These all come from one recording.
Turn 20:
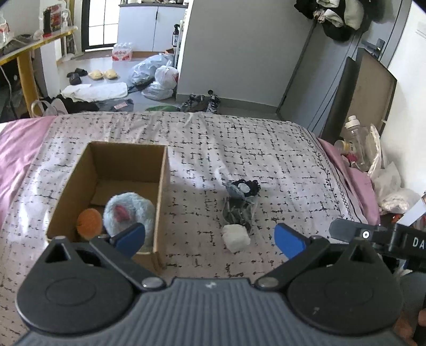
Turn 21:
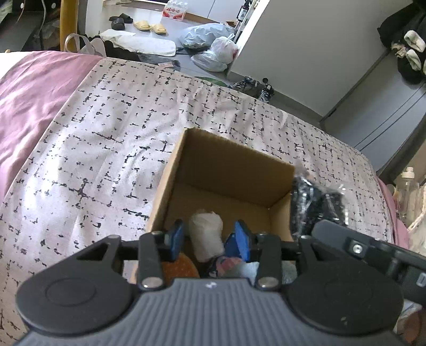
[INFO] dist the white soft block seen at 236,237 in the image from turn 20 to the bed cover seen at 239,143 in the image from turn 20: 12in.
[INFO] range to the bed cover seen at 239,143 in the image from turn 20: 21in.
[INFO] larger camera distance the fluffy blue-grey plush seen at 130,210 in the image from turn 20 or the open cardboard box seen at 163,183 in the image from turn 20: The open cardboard box.
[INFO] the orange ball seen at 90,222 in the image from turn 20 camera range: 10in.
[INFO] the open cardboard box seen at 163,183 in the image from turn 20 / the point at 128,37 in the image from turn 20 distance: 99in.
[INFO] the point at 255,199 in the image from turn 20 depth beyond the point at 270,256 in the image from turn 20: 3in.
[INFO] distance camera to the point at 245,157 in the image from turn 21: 8in.
